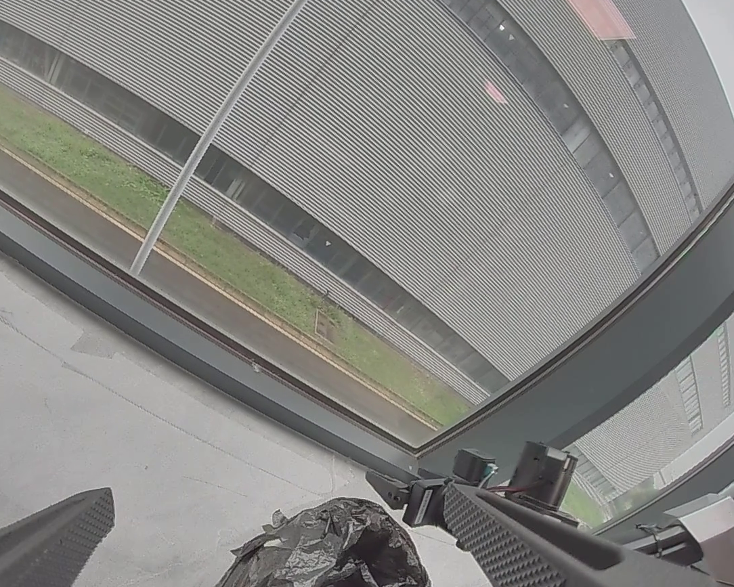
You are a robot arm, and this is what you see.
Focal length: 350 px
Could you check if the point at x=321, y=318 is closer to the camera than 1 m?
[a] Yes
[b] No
a
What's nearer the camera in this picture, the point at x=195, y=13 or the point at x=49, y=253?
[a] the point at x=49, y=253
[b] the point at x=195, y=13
b
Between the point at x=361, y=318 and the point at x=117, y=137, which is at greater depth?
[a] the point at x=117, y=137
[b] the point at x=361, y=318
b
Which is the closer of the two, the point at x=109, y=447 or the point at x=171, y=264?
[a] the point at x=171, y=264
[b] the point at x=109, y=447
b
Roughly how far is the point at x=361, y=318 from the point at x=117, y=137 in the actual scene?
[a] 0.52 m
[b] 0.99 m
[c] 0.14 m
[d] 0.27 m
a
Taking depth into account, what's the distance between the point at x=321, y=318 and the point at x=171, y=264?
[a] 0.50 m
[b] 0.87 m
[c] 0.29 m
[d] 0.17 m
c
